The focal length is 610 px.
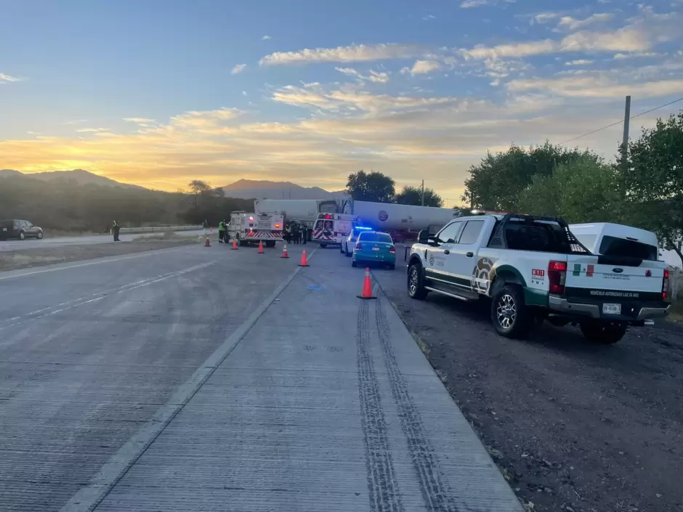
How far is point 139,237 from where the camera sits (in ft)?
170

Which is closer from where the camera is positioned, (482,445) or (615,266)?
(482,445)

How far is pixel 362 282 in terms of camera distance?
61.4 feet

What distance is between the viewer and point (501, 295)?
10320 mm

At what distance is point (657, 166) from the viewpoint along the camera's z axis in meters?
16.6

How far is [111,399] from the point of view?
598 cm

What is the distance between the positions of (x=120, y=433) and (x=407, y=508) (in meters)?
2.52

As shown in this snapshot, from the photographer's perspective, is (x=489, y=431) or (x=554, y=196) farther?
(x=554, y=196)

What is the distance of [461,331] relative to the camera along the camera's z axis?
10781mm

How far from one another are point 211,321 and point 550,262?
5.76 metres

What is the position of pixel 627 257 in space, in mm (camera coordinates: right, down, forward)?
(4372, 22, 9266)

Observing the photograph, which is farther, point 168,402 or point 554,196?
point 554,196

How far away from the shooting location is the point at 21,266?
20.5 meters

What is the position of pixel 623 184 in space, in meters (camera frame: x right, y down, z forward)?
(8.34, -2.13, 17.91)

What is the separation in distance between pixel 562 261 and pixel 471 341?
1.94 m

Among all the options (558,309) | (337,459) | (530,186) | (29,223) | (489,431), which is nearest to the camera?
(337,459)

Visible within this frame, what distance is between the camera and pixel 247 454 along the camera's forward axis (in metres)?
4.68

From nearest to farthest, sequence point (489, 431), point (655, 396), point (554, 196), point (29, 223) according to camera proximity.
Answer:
point (489, 431) < point (655, 396) < point (554, 196) < point (29, 223)

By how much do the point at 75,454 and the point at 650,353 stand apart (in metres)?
8.68

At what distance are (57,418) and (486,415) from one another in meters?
4.00

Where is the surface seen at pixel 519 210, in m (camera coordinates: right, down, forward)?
(10.71, -2.75, 36.38)

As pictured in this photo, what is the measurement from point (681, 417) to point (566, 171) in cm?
2552

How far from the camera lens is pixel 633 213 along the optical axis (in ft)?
56.2
